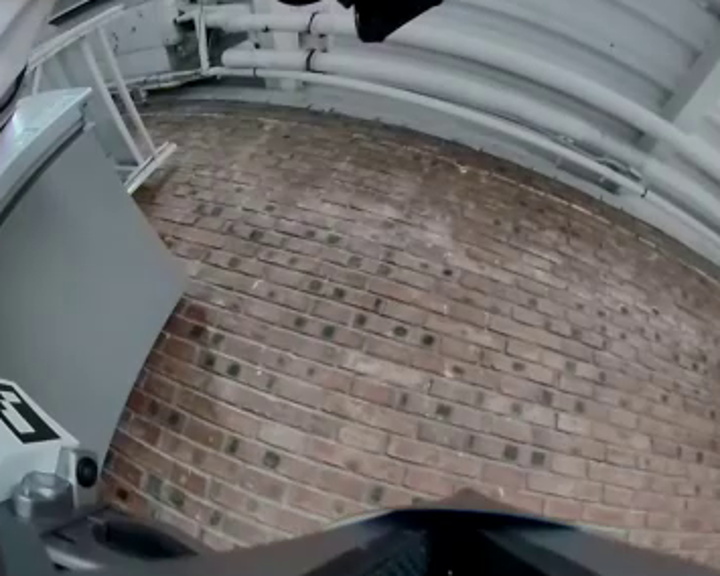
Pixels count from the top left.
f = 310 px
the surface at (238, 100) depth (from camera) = 63.8in
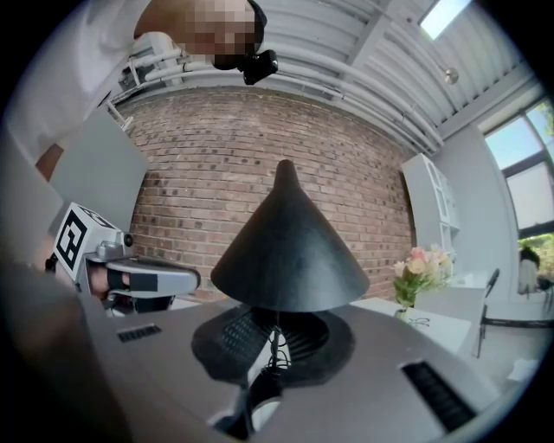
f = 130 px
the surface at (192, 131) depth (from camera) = 28.7in
